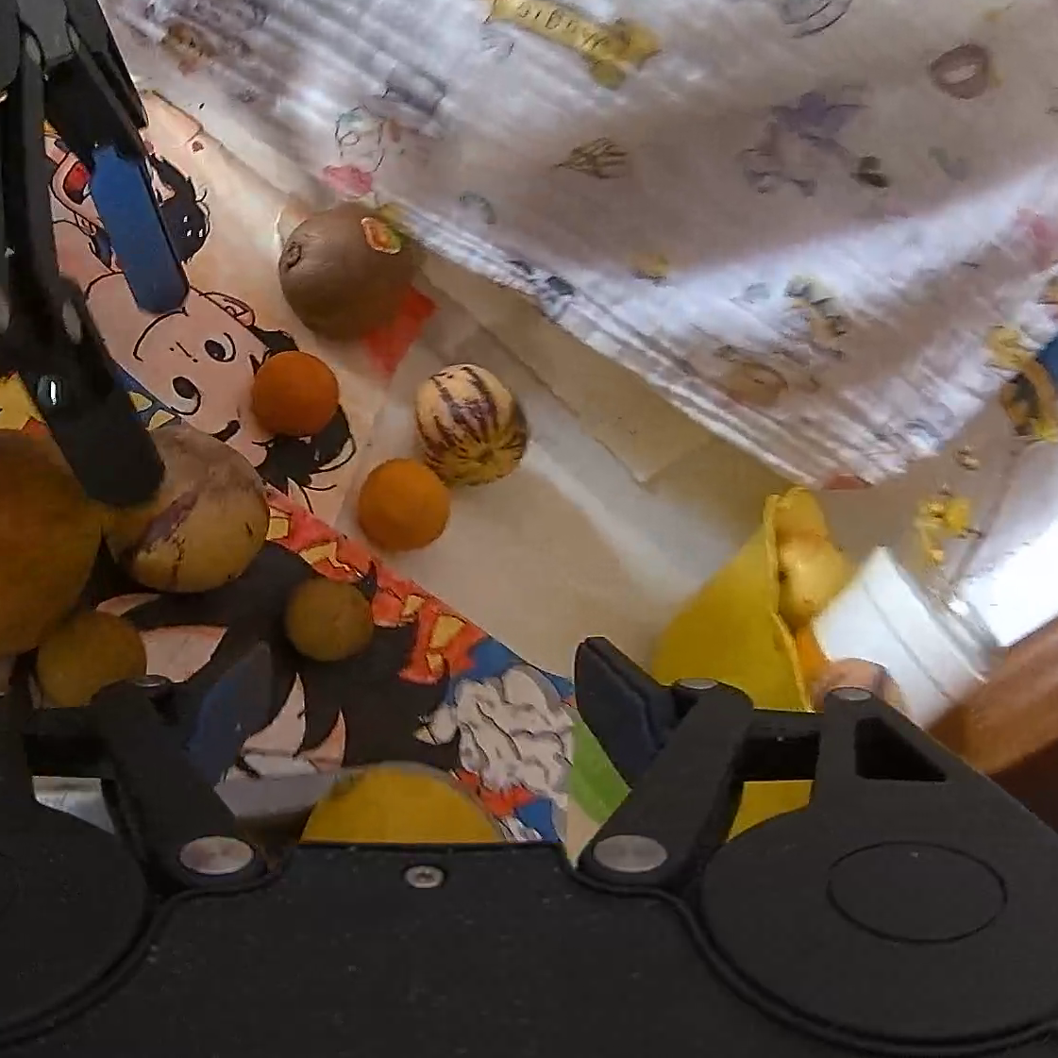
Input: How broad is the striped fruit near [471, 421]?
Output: It measures about 4.4 centimetres.
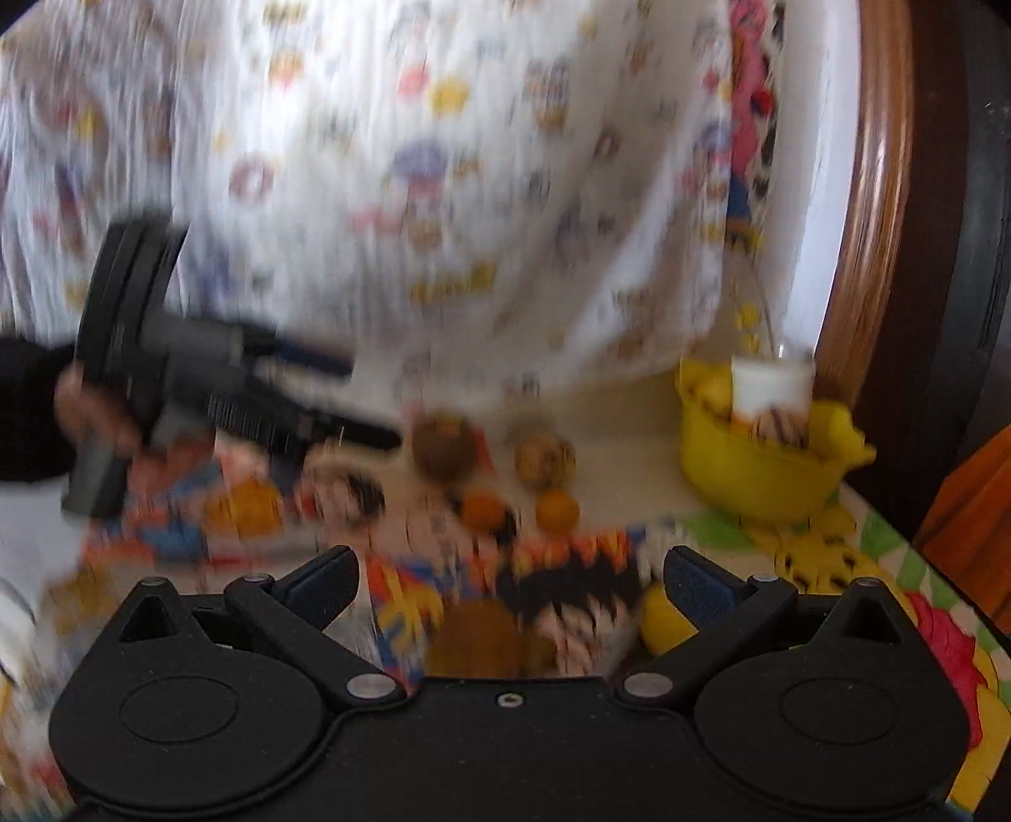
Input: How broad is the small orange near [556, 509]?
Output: It measures about 3.5 centimetres.
